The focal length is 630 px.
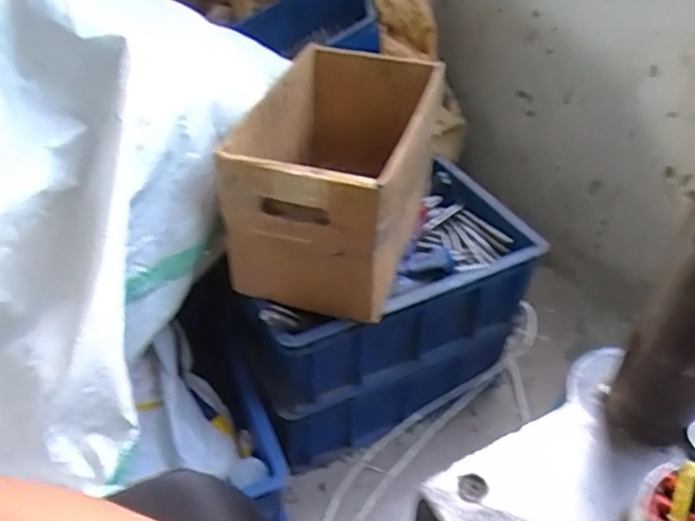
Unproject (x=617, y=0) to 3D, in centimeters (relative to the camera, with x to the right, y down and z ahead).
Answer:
(46.0, -44.2, 107.4)

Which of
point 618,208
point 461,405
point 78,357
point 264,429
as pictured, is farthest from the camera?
point 618,208

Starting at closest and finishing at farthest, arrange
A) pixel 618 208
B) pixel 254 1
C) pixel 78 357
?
pixel 78 357
pixel 618 208
pixel 254 1

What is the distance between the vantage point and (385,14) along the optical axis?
3.757 ft

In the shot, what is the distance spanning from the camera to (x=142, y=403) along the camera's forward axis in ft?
2.731

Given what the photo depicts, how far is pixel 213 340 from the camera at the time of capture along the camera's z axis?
2.877 ft

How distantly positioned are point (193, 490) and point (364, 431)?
1.799 ft

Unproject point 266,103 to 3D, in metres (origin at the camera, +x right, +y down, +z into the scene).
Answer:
(-0.100, -0.193, 0.779)

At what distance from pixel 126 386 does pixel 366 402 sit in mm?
398

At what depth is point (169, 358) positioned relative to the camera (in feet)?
2.785

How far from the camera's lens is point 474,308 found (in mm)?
870

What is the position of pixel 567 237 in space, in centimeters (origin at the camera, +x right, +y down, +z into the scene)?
(43.1, -4.5, 123.8)

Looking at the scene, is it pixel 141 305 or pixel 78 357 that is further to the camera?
pixel 141 305

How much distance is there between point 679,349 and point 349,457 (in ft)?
2.002

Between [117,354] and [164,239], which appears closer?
[117,354]

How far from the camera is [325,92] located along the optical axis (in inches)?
34.87

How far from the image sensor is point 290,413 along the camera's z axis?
815 mm

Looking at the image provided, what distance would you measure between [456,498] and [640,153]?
894mm

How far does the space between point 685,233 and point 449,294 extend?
45.6 cm

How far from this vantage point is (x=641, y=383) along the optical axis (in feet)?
1.454

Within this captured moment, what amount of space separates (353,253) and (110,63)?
33.6 cm

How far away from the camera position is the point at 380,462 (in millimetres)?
934

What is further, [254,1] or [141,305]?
[254,1]
